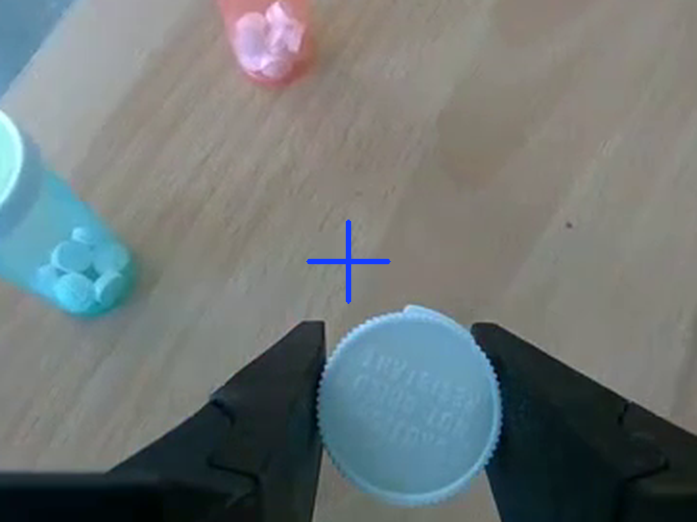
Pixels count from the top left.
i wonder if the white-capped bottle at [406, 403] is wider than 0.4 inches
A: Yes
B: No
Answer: A: Yes
